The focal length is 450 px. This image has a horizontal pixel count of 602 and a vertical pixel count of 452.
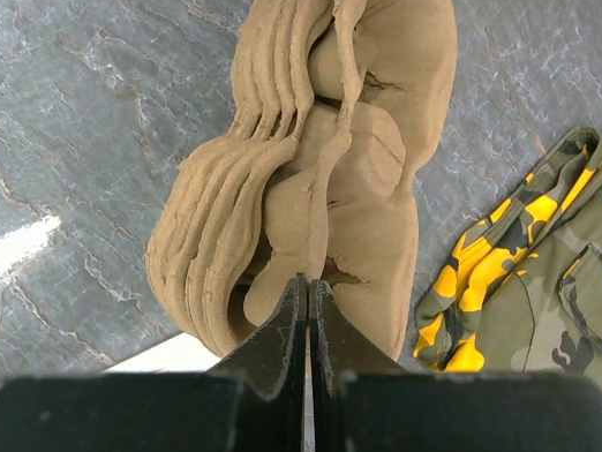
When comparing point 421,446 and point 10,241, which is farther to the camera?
point 10,241

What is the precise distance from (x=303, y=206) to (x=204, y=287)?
0.05 metres

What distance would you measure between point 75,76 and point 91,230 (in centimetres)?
8.8

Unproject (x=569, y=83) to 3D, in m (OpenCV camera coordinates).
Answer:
(0.239, -0.127, 0.392)

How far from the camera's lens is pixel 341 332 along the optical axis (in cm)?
9.9

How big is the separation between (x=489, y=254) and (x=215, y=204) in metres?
0.28

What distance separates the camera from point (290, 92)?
19.5 cm

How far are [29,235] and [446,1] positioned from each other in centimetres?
26.7

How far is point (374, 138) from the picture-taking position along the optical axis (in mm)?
195

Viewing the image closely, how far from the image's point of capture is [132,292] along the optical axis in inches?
11.55

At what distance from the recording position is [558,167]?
40.7cm

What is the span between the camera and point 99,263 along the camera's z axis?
0.28m

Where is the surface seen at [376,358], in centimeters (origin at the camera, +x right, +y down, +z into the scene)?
(1.4, 2.5, 8.5)

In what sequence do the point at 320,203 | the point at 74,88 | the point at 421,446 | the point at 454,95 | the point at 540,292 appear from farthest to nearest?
the point at 540,292 > the point at 454,95 > the point at 74,88 > the point at 320,203 > the point at 421,446

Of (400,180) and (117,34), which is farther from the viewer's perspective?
(117,34)

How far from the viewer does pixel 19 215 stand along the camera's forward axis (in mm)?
259

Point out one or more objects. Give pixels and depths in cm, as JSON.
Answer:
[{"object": "top carrier", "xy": [340, 148], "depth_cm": 17.1}]

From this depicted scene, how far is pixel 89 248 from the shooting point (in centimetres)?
27.8
